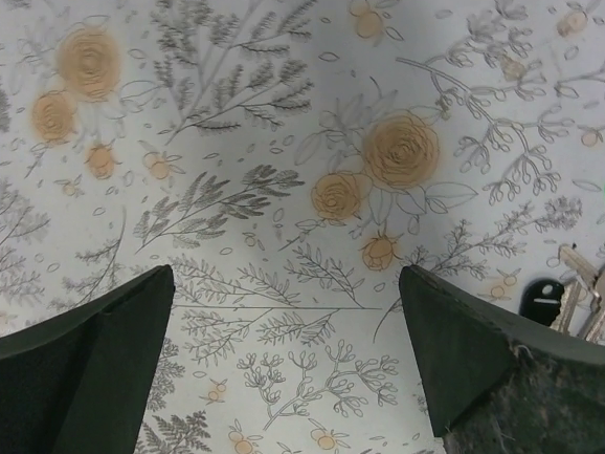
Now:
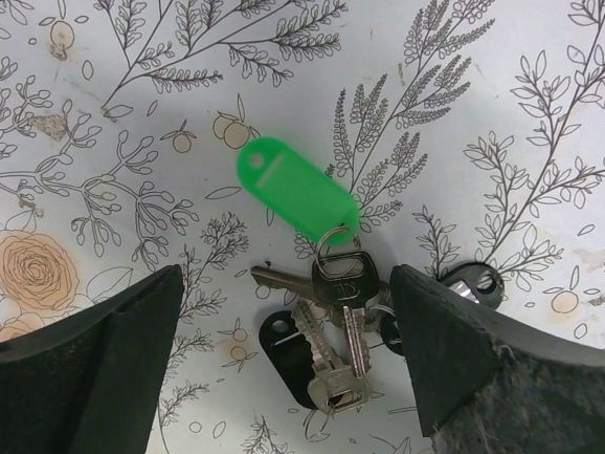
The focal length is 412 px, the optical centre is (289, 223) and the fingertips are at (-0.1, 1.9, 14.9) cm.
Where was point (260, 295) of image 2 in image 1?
[549, 263]
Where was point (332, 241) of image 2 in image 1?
out of view
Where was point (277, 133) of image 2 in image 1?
out of view
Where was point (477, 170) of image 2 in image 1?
out of view
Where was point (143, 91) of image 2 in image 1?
[595, 91]
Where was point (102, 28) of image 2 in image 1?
out of view
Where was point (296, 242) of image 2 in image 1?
[604, 245]
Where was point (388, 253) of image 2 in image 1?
out of view
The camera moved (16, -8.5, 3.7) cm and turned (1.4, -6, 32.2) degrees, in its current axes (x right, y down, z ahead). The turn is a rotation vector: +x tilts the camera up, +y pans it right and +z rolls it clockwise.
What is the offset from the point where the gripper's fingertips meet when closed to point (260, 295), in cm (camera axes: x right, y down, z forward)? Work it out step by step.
In image 1: (549, 263)
Lens distortion: small
With the camera's turn undone = (549, 263) rotated by (-1.4, 6, -32.2) degrees = (593, 108)
Shift in x = 593 − 260 = 333 px
Pixels from centre = 593 − 289 = 304 px
Depth = (focal length × move right − pixels from centre × move ahead) ÷ shift = (412 × 16 − 304 × 3.7) ÷ 333 = (6592 − 1124.8) ÷ 333 = 5467.2 ÷ 333 = 16.4 cm
Right of the camera = (x − centre x) × depth ÷ focal length = (260 − 289) × 16.4 ÷ 412 = -1.2 cm
Down from the camera = (y − centre y) × depth ÷ focal length = (295 − 223) × 16.4 ÷ 412 = 2.9 cm
Offset = (right, down, depth) − fingertips = (-1.2, 2.9, 16.4) − (-0.1, 1.9, 14.9) = (-1.1, 1.0, 1.5) cm
Between the fingers? maybe
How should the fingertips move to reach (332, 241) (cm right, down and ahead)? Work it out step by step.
In image 1: out of view, so can't triangulate
Estimated depth ≈ 14.9 cm
Right of the camera = (x − centre x) × depth ÷ focal length = (332 − 289) × 14.9 ÷ 412 = 1.6 cm
Down from the camera = (y − centre y) × depth ÷ focal length = (241 − 223) × 14.9 ÷ 412 = 0.7 cm
Offset = (right, down, depth) − fingertips = (1.6, 0.7, 14.9) − (-0.1, 1.9, 14.9) = (1.7, -1.2, 0.0) cm
Between the fingers? maybe
